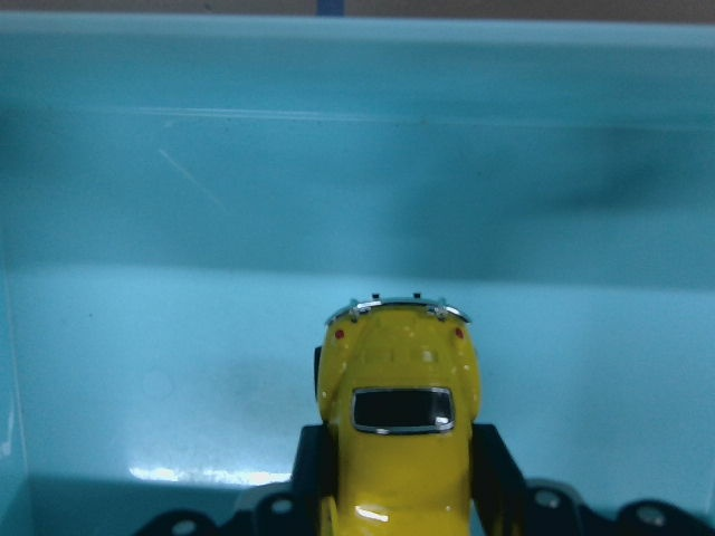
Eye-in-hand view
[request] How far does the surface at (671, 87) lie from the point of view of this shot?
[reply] 12.9 cm.
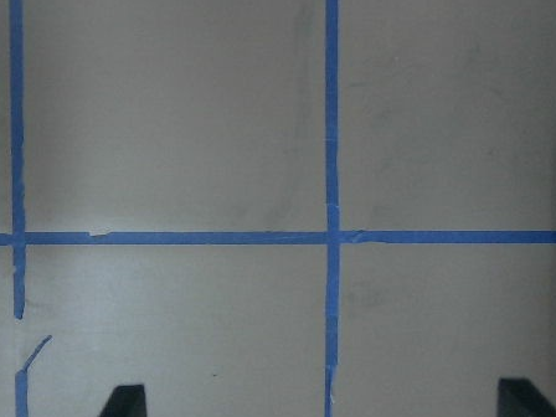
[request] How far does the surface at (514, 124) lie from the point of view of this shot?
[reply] 45.0 cm.
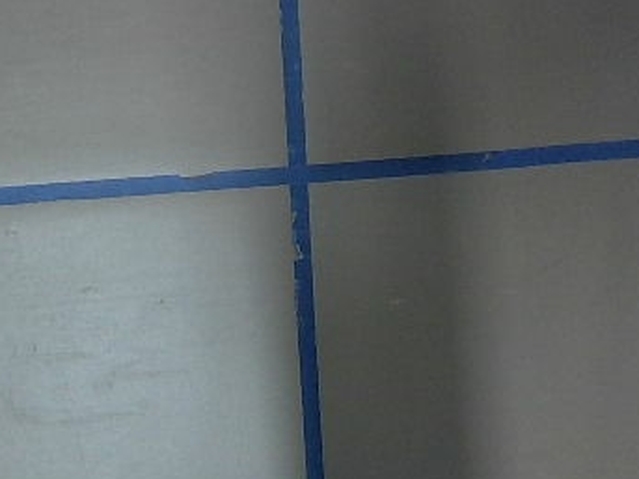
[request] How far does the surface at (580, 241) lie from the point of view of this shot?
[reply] 49.0 cm.
